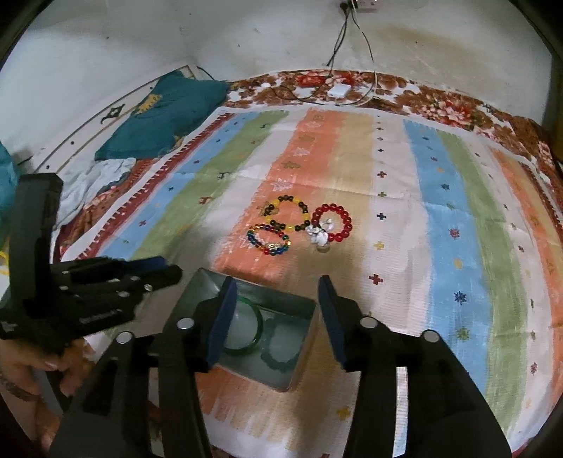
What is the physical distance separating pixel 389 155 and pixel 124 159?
86.7 cm

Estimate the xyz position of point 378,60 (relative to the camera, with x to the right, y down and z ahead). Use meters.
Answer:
(0.440, -0.768, 0.675)

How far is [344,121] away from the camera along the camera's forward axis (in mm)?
572

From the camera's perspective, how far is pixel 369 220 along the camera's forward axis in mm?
330

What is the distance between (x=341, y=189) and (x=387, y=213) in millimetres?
100

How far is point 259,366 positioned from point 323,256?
6.76 inches

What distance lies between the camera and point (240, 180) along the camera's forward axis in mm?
449

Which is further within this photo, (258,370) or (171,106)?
(171,106)

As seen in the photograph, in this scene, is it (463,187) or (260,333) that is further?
(463,187)

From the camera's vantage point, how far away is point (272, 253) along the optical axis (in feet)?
1.034

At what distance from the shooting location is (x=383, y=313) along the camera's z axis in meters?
0.229

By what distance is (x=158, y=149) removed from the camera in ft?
1.996

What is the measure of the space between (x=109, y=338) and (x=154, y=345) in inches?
12.47

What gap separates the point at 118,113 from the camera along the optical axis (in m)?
0.664

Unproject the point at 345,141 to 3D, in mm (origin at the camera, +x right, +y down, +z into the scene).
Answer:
(164, -228, 502)

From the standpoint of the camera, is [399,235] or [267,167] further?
[267,167]

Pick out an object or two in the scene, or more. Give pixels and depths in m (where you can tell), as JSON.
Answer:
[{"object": "yellow-and-black bracelet", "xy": [303, 207]}, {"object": "green bangle", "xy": [259, 329]}, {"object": "white adapter", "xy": [339, 90], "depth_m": 0.737}, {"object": "pale green bead bracelet", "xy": [271, 363]}, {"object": "striped cloth", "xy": [440, 217], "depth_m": 0.305}, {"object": "grey metal box", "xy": [274, 292], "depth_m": 0.210}]

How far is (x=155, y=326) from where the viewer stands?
0.252 metres
